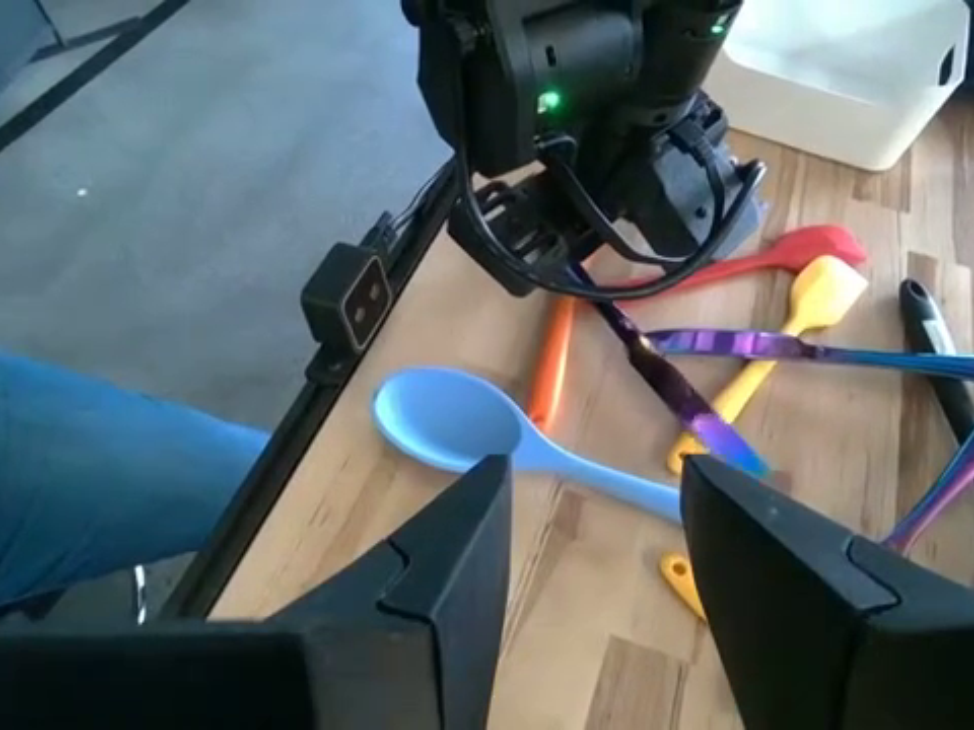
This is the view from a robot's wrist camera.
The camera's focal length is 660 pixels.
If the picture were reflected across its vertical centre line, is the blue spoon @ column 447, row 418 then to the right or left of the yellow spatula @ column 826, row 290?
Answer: right
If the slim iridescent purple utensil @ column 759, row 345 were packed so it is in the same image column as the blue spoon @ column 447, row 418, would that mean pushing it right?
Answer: no
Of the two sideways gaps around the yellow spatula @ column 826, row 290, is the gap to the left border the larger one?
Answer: yes
